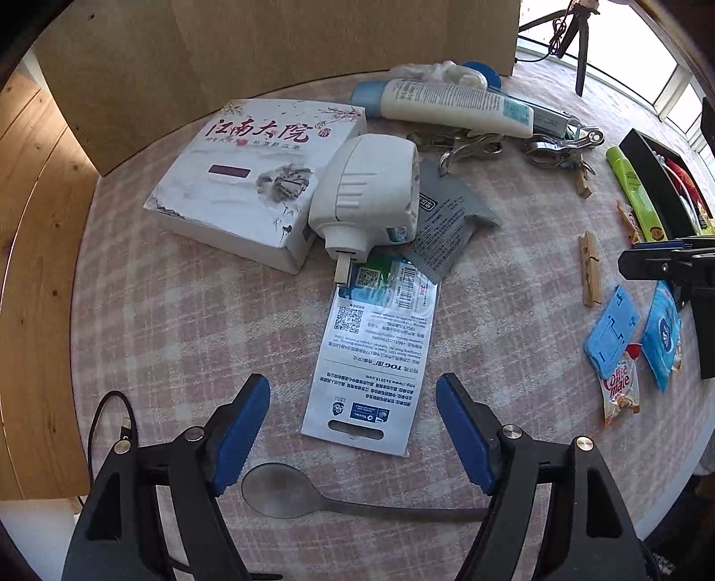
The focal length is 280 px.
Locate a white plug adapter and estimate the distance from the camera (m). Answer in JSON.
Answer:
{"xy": [367, 197], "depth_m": 0.113}

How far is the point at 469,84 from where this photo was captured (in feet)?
0.503

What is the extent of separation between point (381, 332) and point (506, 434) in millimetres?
84

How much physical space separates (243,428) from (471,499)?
0.439 ft

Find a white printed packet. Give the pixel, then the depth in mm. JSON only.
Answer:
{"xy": [380, 358], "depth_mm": 137}

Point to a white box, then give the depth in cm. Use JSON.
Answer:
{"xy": [255, 174], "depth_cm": 13.8}

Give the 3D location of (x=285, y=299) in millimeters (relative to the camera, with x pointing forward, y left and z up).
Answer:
(155, 39, 2)

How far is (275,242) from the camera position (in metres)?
0.126

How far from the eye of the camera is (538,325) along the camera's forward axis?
0.474 feet

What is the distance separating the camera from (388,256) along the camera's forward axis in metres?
0.156

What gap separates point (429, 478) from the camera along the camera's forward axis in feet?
0.410

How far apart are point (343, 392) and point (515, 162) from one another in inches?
8.74

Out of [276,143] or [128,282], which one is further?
[128,282]

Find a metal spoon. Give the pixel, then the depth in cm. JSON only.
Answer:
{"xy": [286, 492], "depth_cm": 11.8}

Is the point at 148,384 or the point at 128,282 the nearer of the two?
the point at 148,384

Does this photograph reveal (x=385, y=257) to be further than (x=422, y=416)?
Yes

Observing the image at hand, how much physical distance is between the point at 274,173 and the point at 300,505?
0.602 feet

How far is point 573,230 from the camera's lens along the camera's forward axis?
0.162 m

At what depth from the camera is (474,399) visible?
13.6cm

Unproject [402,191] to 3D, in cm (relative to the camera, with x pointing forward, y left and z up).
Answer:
(11.1, -2.2, 4.9)

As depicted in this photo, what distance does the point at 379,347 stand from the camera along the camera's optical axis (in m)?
0.138
